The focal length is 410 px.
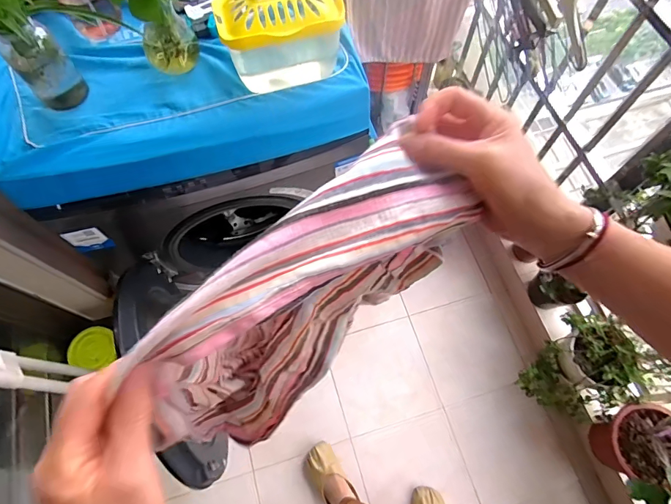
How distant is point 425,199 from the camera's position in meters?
0.292

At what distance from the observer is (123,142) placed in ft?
2.093

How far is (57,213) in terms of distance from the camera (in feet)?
2.300

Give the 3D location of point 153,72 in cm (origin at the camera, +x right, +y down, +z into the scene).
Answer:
(-30.5, -30.1, 68.7)

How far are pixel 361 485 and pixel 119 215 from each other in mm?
959

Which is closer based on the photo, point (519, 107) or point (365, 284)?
point (365, 284)

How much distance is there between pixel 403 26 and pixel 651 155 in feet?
1.922

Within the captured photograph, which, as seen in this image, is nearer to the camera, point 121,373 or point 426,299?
point 121,373

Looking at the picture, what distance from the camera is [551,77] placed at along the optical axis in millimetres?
994

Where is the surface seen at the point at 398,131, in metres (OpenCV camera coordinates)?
(0.049, -0.093, 0.317)

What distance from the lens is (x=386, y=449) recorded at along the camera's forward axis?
1.175m

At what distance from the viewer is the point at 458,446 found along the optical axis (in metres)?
1.207

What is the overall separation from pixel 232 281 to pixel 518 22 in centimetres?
93.4

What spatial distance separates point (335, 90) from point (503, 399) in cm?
104.8

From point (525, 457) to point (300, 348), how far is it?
1108 mm

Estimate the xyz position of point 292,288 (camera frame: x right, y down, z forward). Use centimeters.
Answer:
(-2.6, 2.2, 25.0)

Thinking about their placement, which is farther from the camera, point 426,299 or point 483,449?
point 426,299

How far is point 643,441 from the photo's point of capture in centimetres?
97.8

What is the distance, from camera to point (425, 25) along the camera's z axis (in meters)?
0.960

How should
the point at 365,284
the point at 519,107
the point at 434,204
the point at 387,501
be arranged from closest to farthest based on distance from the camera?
the point at 434,204, the point at 365,284, the point at 387,501, the point at 519,107

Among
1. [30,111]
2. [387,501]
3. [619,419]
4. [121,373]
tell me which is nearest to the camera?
[121,373]

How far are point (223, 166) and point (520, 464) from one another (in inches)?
45.57

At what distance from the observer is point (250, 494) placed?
3.815ft
